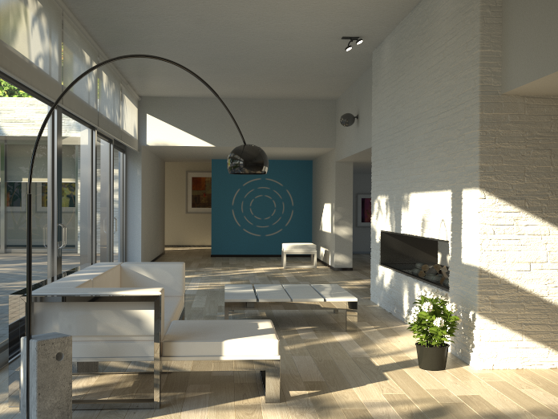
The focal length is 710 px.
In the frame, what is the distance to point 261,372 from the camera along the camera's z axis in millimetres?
4746

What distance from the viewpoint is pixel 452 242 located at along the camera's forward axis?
558 cm

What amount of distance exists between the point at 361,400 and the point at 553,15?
101 inches

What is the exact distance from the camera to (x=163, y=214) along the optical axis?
17.0 metres

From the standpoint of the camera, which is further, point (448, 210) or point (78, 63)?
point (78, 63)

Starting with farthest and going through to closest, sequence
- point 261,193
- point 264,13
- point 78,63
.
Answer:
1. point 261,193
2. point 78,63
3. point 264,13

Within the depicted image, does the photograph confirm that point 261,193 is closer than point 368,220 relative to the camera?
Yes

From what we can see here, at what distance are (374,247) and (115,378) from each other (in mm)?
4442

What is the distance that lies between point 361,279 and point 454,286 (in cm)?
570

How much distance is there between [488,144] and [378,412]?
2126mm

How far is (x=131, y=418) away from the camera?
151 inches

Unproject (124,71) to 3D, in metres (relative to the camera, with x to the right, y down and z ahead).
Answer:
(-2.18, -1.96, 10.10)

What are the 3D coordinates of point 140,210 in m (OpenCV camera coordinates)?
(-2.42, 0.02, 12.48)

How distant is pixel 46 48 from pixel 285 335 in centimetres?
325

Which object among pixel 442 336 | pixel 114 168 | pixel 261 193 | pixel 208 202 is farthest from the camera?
pixel 208 202

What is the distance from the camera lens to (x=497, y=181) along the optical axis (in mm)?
5033

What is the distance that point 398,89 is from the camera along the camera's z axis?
24.2 ft

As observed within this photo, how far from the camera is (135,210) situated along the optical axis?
40.9 ft

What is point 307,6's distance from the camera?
266 inches

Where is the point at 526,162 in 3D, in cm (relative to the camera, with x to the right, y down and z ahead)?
(176, -33, 504)

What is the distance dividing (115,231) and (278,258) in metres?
5.68

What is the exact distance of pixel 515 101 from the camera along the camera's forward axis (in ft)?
16.5
